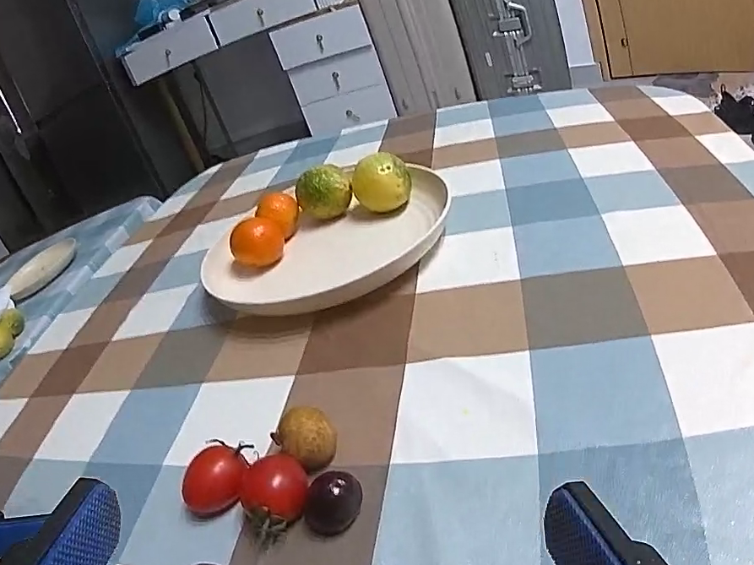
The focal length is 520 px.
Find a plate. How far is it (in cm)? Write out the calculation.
Pixel: (348, 258)
Edge pixels: (214, 297), (448, 206)
Span in pixels = √((448 − 214)² + (297 − 206)²) = 251 px
True span ≈ 17.9 cm
Distance from the camera = focal length × true span ÷ span in pixels = 520 × 17.9 ÷ 251 = 37.1 cm
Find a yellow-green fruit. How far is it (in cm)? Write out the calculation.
Pixel: (381, 181)
Edge pixels: (354, 192), (409, 174)
Span in pixels = √((409 − 354)² + (192 − 174)²) = 58 px
True span ≈ 4.5 cm
Distance from the camera = focal length × true span ÷ span in pixels = 520 × 4.5 ÷ 58 = 40.3 cm
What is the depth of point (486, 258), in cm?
31.5
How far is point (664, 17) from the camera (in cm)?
153.2
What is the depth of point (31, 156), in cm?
211.3
